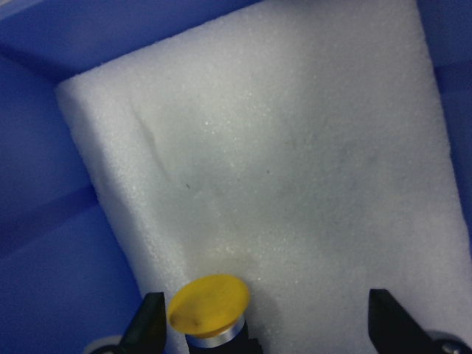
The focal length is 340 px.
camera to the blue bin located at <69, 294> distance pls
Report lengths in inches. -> 5.7in.
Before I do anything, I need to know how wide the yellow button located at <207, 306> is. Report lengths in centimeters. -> 4.1cm.
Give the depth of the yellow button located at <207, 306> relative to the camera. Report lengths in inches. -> 6.2in.
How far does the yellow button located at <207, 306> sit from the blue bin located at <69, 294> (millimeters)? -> 60mm.
